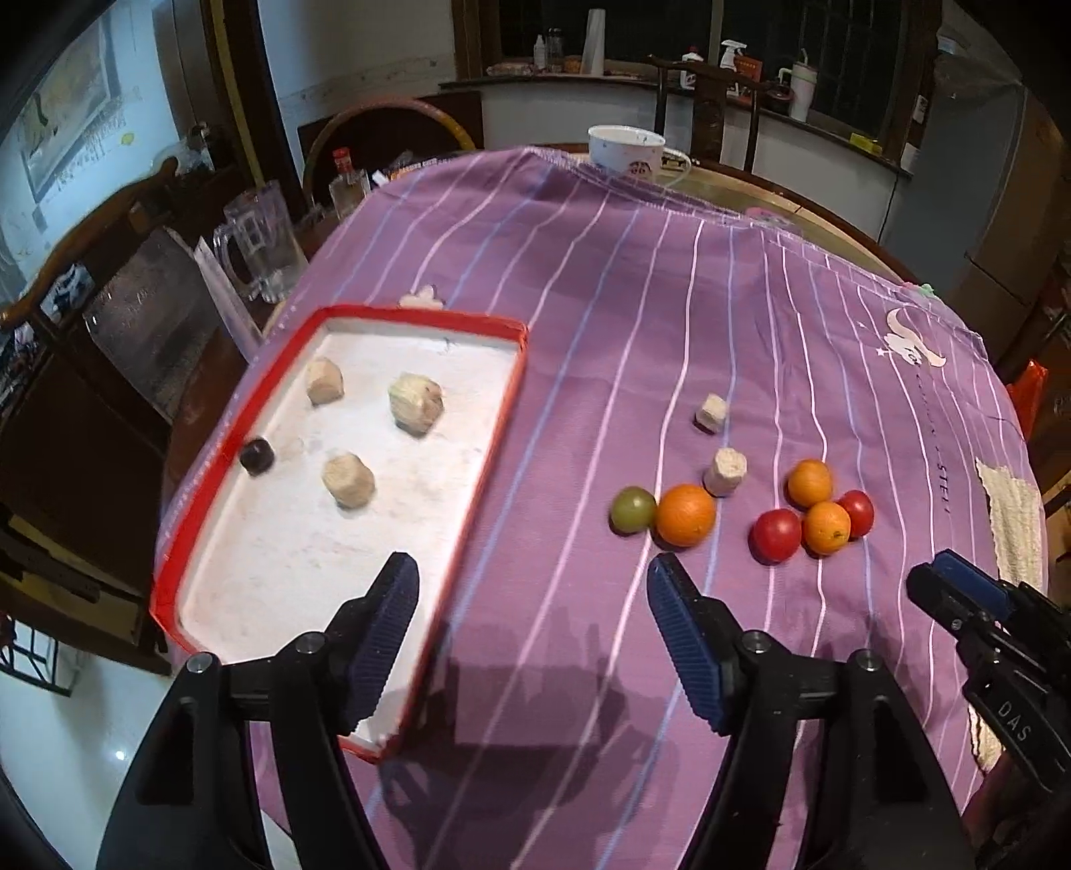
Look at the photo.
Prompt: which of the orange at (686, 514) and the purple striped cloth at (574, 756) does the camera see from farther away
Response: The orange

